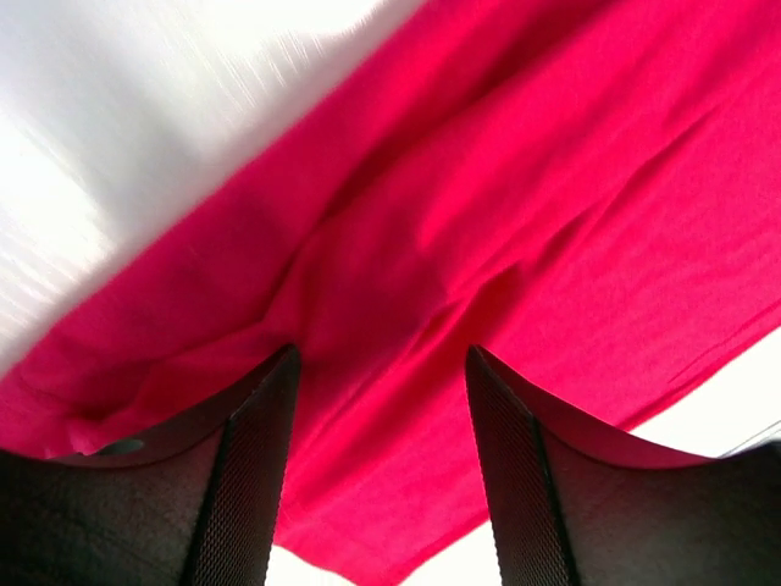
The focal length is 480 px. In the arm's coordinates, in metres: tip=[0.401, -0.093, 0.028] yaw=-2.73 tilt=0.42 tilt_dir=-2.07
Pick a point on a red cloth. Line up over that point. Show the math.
Red cloth: at (541, 180)
Going straight down, the gripper lands at: (380, 354)
Gap right in the picture ≈ 0.044 m
Gap up in the picture ≈ 0.053 m
Picture right, in the arm's axes = (cos(yaw), sin(yaw)) = (cos(-2.73), sin(-2.73)) = (-0.916, -0.400)
Picture up, in the arm's axes = (-sin(yaw), cos(yaw)) = (0.400, -0.916)
Move = gap right × picture right + gap up × picture up = 0.044 × (-0.916, -0.400) + 0.053 × (0.400, -0.916) = (-0.019, -0.066) m
Goal = tip + move = (0.401, -0.093) + (-0.019, -0.066) = (0.382, -0.159) m
Length of the move = √((-0.019)² + (-0.066)²) = 0.069 m
Already lined up (within 0.02 m)? 0.069 ≥ 0.02, so no
